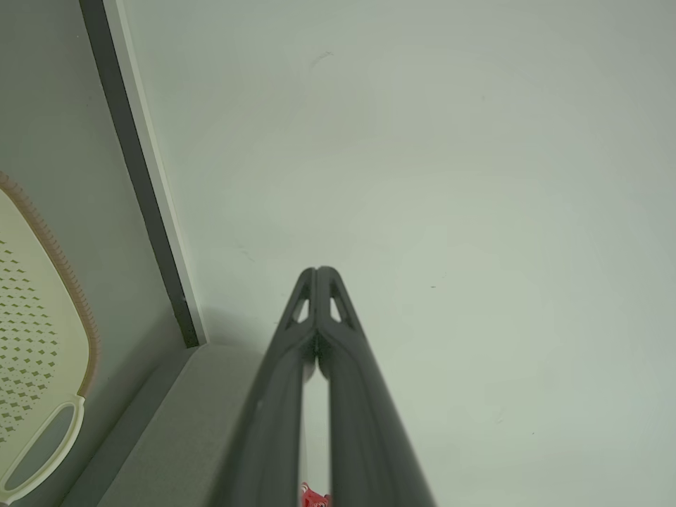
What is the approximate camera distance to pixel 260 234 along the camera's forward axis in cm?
48.5

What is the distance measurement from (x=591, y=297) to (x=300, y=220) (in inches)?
15.35

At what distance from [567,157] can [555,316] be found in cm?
22.0

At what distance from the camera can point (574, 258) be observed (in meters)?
0.439

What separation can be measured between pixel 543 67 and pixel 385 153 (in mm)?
166

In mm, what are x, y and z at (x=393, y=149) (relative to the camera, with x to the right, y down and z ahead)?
(61, -116, 395)

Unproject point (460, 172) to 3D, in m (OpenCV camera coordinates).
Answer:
(0.135, -0.089, 0.395)

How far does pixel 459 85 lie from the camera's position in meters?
0.359

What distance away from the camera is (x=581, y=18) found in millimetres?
322

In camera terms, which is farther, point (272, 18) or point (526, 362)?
point (526, 362)

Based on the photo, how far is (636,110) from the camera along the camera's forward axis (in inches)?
13.95

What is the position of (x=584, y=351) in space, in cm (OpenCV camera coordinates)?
(34.5, 13.8, 49.3)

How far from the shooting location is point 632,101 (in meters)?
0.351

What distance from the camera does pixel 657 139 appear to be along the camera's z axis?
1.201 ft

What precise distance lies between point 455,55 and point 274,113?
200 mm

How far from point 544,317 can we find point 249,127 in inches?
18.13

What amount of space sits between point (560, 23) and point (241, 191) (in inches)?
14.96

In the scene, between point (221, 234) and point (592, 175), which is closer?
point (592, 175)

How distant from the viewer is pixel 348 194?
0.431m

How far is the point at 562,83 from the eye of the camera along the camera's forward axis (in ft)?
1.113

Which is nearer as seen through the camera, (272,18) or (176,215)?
(272,18)
